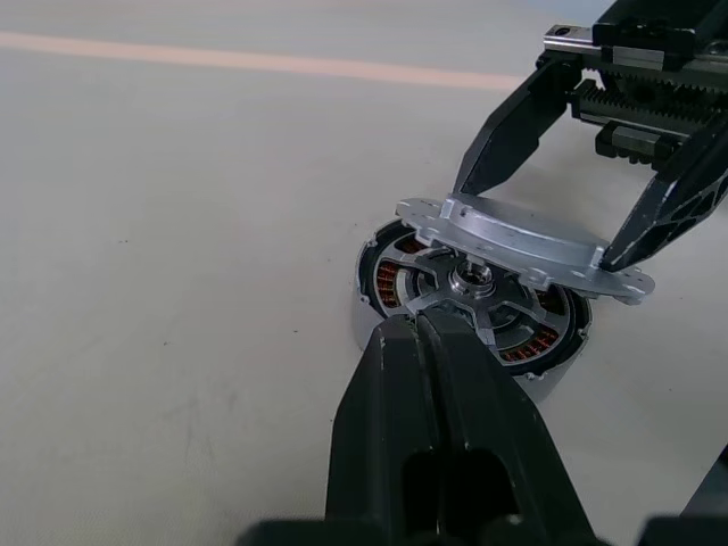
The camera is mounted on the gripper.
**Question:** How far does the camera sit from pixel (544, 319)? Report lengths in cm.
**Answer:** 15.4 cm

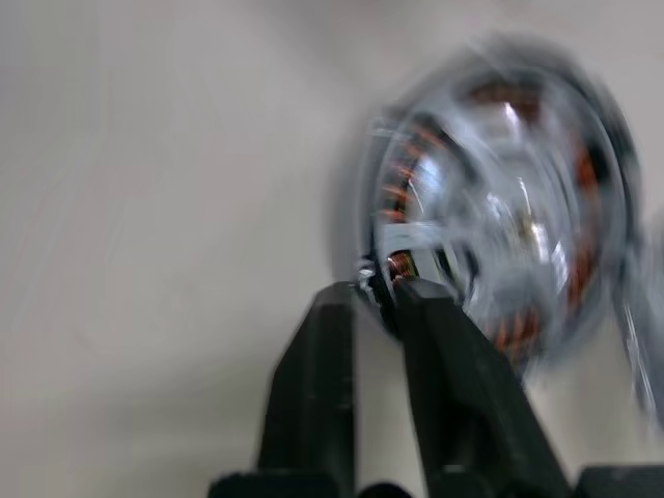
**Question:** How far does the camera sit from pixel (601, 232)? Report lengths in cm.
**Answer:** 12.7 cm

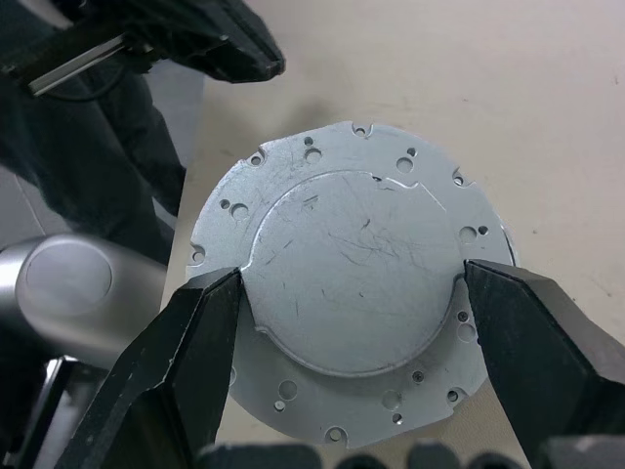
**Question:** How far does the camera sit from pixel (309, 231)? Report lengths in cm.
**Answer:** 9.9 cm

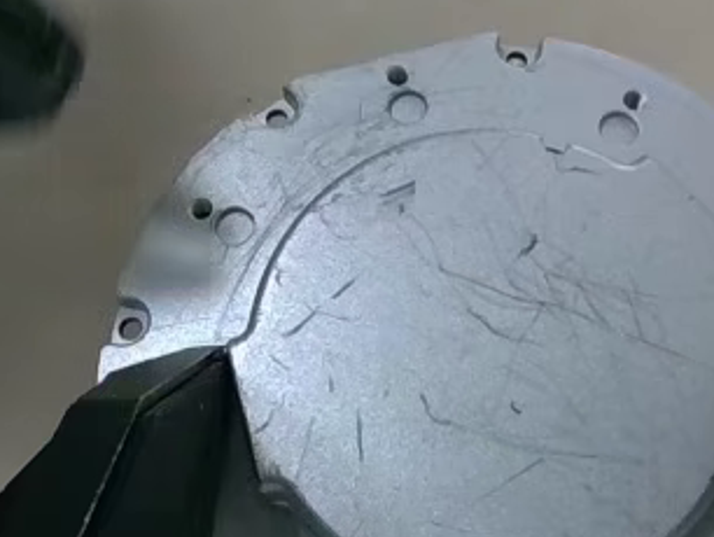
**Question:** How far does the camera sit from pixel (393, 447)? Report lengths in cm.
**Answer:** 9.5 cm

